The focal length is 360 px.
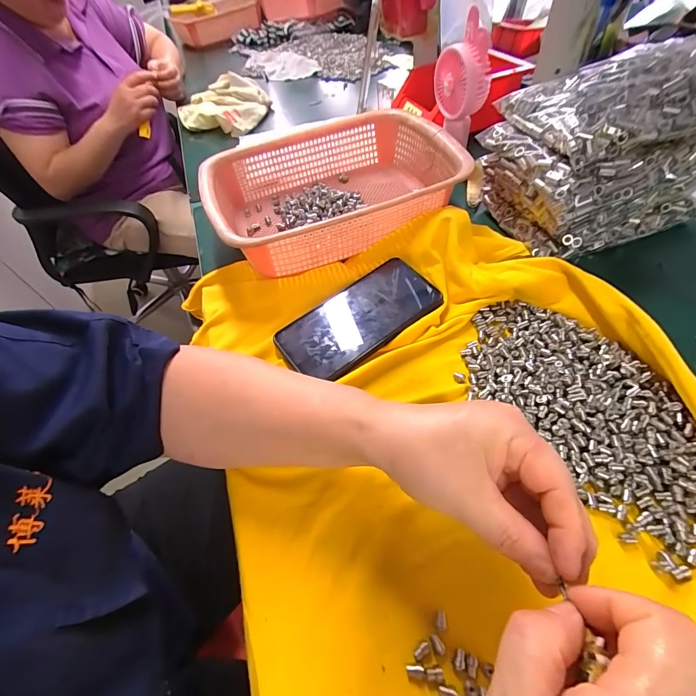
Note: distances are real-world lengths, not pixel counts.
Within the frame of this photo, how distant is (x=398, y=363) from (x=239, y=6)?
139.9cm

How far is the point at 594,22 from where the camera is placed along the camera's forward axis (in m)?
0.640

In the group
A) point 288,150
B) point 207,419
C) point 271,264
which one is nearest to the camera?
point 207,419

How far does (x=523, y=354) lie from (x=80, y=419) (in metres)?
0.333

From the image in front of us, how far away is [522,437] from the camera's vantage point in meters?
0.175

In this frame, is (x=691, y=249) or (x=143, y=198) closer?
(x=691, y=249)

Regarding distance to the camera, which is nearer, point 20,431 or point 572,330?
point 20,431

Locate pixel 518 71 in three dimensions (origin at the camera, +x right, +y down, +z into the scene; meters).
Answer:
(0.249, -0.404, 0.524)

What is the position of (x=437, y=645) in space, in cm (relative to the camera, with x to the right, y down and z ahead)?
(5.3, 17.6, 21.2)

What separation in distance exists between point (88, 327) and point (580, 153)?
0.410 m

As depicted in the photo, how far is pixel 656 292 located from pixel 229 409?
1.718 feet

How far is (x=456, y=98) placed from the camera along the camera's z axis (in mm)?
447

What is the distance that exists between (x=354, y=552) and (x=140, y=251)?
1.046 metres

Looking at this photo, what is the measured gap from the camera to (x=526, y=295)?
0.358 m

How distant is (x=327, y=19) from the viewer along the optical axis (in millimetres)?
1117

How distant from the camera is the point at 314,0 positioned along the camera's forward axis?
1043 millimetres

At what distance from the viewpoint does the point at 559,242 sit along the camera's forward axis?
37.9 cm

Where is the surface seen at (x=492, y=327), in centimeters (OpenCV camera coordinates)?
(14.1, -2.0, 35.1)

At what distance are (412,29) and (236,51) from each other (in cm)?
83.3

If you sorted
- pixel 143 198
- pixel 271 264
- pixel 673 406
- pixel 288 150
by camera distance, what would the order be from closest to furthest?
pixel 673 406 → pixel 271 264 → pixel 288 150 → pixel 143 198

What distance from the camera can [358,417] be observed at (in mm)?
211

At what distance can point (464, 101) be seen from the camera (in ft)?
1.450
